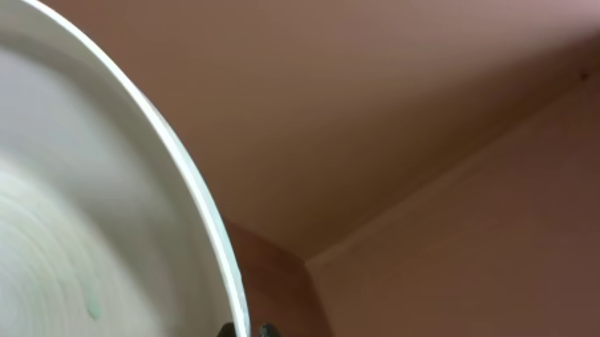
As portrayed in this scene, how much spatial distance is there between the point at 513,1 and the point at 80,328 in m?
0.681

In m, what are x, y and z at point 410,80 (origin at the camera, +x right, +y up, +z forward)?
(0.163, 0.131, 0.673)

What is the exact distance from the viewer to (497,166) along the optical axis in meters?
0.827

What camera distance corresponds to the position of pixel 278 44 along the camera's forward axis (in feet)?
1.803

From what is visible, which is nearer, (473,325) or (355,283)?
(473,325)

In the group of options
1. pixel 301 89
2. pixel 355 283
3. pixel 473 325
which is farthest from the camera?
pixel 355 283

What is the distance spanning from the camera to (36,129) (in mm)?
117

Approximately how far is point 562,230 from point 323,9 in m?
0.524

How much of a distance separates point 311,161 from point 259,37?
254mm

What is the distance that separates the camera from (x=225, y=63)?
0.541 meters

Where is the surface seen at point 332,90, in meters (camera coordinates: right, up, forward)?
(0.045, 0.111, 0.634)

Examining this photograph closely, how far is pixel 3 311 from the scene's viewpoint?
0.126 meters

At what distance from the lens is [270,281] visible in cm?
77.2

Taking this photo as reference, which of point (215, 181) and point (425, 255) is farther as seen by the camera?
point (425, 255)

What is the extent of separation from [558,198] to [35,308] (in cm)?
80.9

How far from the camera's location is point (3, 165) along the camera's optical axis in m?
0.122

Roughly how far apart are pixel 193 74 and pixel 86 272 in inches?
17.65

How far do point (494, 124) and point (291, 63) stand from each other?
0.435 metres

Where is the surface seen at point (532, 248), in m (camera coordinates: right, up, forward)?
(0.375, -0.131, 0.740)

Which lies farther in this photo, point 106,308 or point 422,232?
point 422,232

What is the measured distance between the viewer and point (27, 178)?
0.122 m

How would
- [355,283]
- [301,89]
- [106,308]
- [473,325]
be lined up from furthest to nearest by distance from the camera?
[355,283], [473,325], [301,89], [106,308]

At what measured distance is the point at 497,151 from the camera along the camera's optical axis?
840mm
